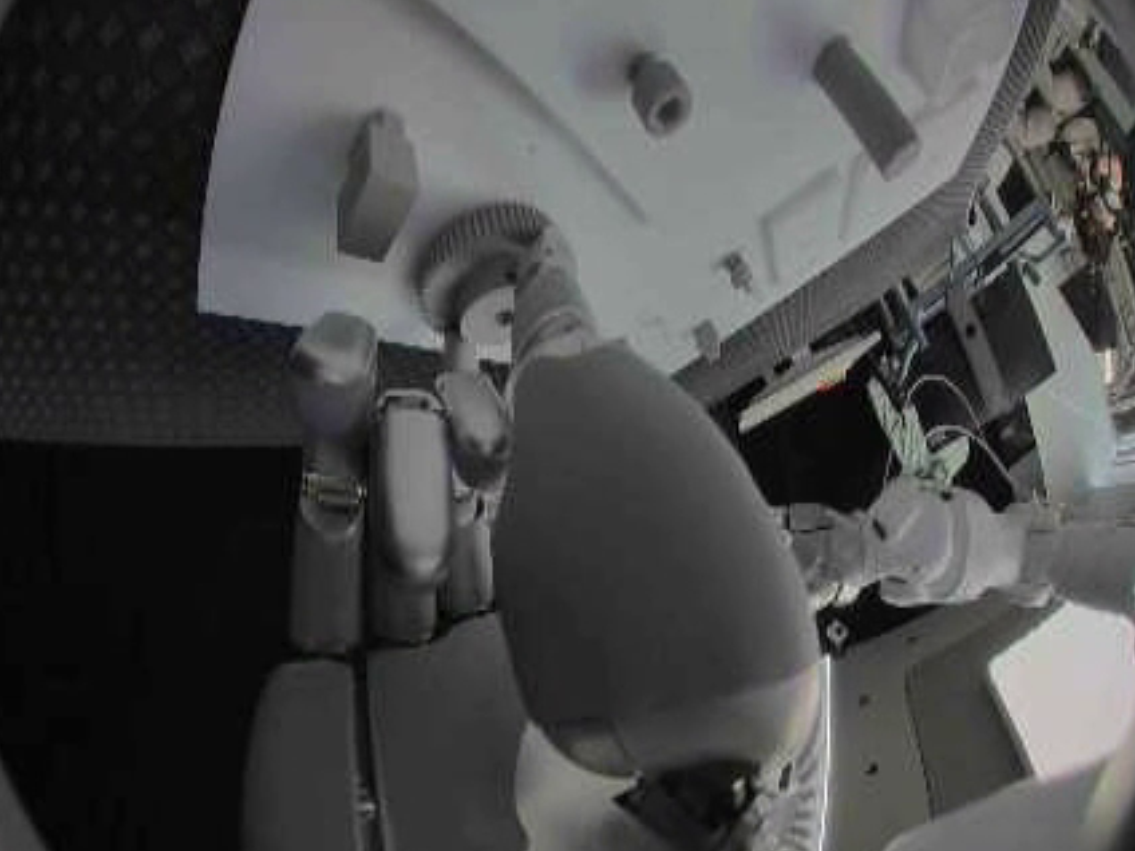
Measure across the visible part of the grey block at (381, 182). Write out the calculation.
Actual span ≈ 3.1 cm
Endpoints: (363, 256), (398, 116)
Span in pixels = sqrt((398 - 363)^2 + (256 - 116)^2) = 144 px
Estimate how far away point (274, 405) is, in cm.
15.9
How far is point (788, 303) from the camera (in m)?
0.337
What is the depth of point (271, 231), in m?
0.085
